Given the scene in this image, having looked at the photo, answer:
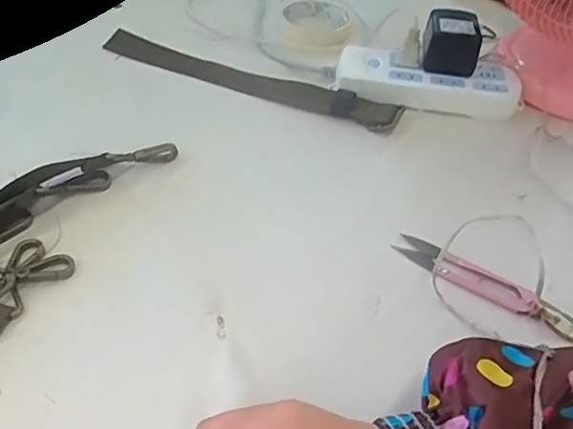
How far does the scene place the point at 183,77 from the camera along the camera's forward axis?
0.557 m

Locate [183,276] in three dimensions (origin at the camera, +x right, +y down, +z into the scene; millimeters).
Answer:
(-74, 45, 383)

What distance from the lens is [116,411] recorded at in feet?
0.995

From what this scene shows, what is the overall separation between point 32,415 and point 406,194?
33.0 centimetres

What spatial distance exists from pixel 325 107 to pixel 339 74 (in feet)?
0.171

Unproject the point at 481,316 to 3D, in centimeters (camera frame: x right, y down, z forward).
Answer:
(13.1, 6.9, 35.8)

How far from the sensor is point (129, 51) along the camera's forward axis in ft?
1.943

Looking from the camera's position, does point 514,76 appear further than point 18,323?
Yes

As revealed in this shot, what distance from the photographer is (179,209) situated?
435mm

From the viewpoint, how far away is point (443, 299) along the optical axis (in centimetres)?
36.8

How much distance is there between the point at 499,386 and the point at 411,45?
0.393 metres

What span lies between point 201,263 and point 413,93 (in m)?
0.280

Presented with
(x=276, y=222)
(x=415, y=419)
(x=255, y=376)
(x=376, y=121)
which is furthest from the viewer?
(x=376, y=121)

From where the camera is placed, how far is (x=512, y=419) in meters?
0.225

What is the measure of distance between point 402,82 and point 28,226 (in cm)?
35.9

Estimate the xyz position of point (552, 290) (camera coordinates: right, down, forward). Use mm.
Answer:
(193, 55, 387)

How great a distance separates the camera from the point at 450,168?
48.5 cm

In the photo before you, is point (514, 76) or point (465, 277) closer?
point (465, 277)

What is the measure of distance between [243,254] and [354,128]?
18.2cm

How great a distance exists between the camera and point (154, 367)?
0.327 m

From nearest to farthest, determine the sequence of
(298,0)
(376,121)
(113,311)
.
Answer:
(113,311) → (376,121) → (298,0)

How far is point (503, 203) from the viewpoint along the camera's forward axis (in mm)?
456
